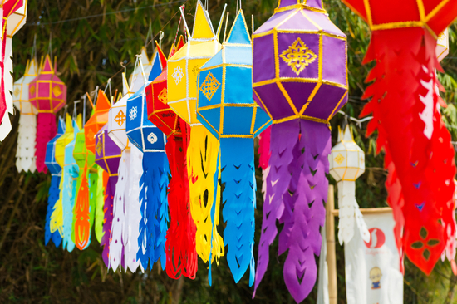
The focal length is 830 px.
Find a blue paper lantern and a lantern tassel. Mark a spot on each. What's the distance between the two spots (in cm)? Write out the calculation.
Blue paper lantern: pixel (234, 137), depth ~ 235.6 cm
Lantern tassel: pixel (238, 204), depth ~ 230.3 cm
Offset in the image plane ~ 18.9 cm
Depth offset = 235.6 - 230.3 = 5.3 cm
Total distance = sqrt(offset in the image plane**2 + depth offset**2) = sqrt(18.9**2 + 5.3**2) = 19.6 cm
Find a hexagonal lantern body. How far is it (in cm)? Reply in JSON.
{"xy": [230, 89], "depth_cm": 230.1}
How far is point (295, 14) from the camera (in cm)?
210.7
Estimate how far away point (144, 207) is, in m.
2.716
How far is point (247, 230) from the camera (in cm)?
228.4
